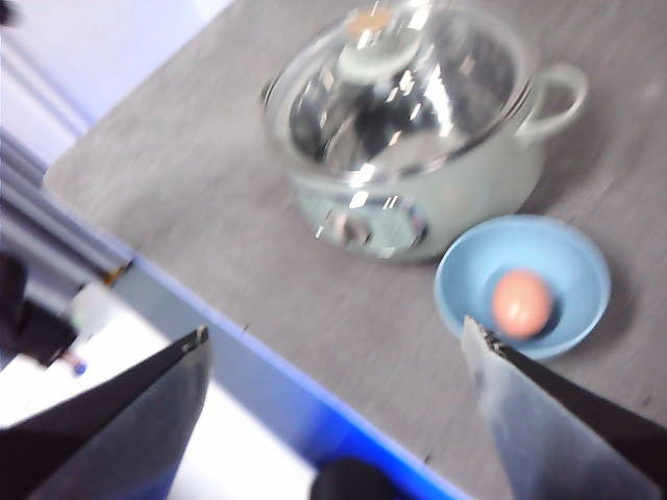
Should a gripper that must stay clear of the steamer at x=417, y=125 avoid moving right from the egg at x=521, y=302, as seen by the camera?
No.
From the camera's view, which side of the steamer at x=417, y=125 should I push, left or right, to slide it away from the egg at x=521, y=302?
Right.
